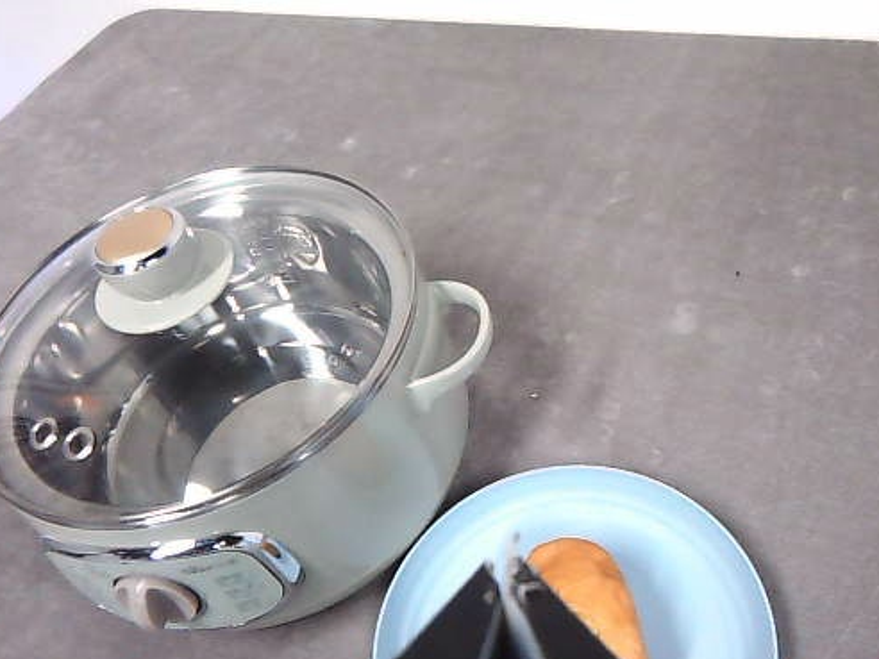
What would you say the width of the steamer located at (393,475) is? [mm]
That'd be about 235 millimetres.
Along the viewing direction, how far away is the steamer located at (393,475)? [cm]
Approximately 41.2 centimetres.
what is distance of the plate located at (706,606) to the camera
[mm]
The plate located at (706,606) sits about 423 millimetres away.
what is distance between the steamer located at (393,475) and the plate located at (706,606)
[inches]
Looks like 7.0 inches.
